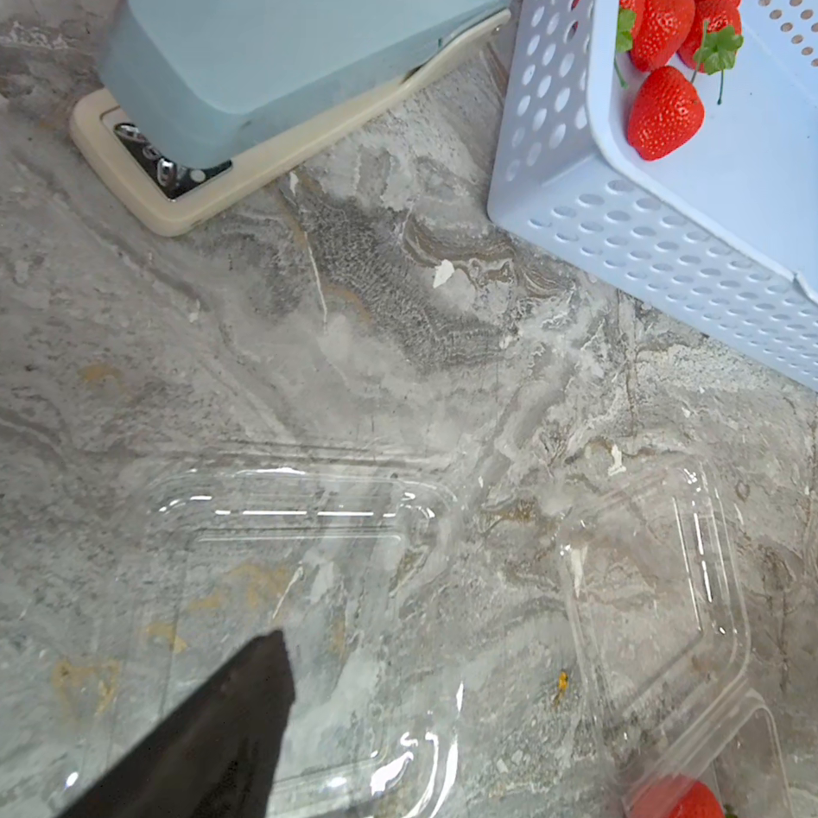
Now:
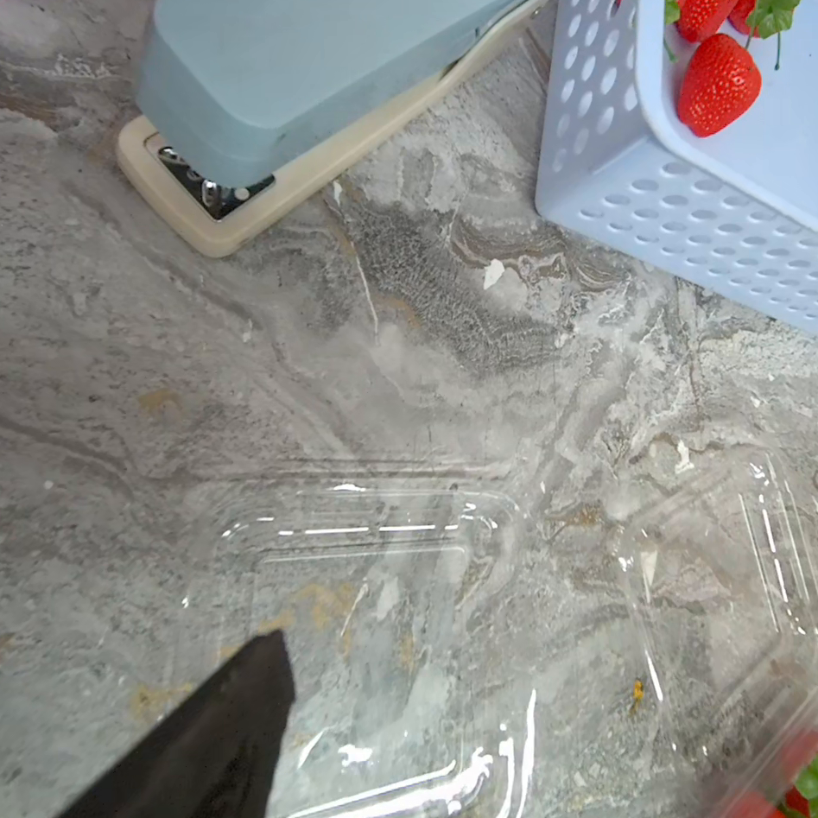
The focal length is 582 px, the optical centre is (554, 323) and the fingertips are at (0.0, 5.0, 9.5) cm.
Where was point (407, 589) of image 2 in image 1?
[341, 574]
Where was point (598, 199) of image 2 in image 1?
[547, 210]
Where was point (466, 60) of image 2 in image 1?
[427, 67]
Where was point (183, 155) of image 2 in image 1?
[145, 133]
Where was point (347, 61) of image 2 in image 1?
[315, 58]
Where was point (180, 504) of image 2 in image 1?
[114, 479]
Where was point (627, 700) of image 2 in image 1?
[552, 691]
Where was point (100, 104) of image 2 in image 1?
[55, 75]
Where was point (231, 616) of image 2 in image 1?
[162, 593]
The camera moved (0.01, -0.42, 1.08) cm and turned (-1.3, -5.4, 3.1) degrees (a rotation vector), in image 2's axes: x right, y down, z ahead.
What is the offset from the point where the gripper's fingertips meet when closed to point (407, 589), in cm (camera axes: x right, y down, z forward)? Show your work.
In image 1: (341, 574)
Lens distortion: small
Corrected for the turn = (341, 574) rotated by (1.3, 5.4, -3.1) degrees = (416, 561)
Parallax in y = 561 − 589 = -28 px
Pixels from centre = 561 − 323 = 238 px
Depth = (focal length × move down − pixels from centre × move ahead) / parallax = (582 × (-0.42) − 238 × 1.08) / (-28) = (-244.44 − 257.04) / (-28) = -501.48 / (-28) = 17.9 cm
Right of the camera ≈ -4.5 cm
Down from the camera ≈ 7.7 cm
Offset = (right, down, depth) − fingertips = (-4.5, 7.7, 17.9) − (0.0, 5.0, 9.5) = (-4.5, 2.7, 8.4) cm
Between the fingers? no
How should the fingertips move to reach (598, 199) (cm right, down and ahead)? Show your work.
In image 1: (547, 210)
Lens distortion: small
Corrected for the turn = (547, 210) rotated by (1.3, 5.4, -3.1) degrees = (596, 195)
Parallax in y = 195 − 199 = -4 px, too small to triangulate
Estimated depth ≈ 21.4 cm
Right of the camera ≈ 1.6 cm
Down from the camera ≈ -4.2 cm
Offset = (right, down, depth) − fingertips = (1.6, -4.2, 21.4) − (0.0, 5.0, 9.5) = (1.6, -9.2, 11.9) cm
Between the fingers? no
